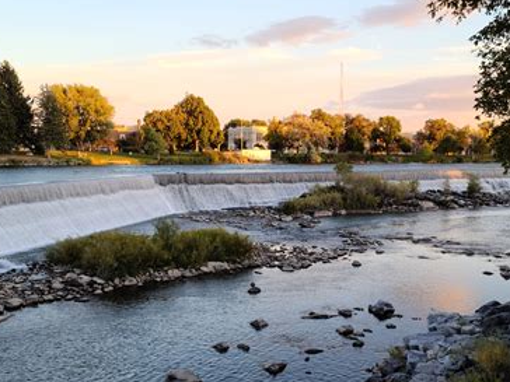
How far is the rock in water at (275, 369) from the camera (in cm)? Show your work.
Edges: (263, 368), (287, 366)
True size ≈ 37.1 cm
Size in the image = sqrt((287 - 263)^2 + (368 - 366)^2) = 24 px
Focal length ≈ 610 px
Depth = focal length * true size / size in the image = 610 * 37.1 / 24 = 943.0 cm
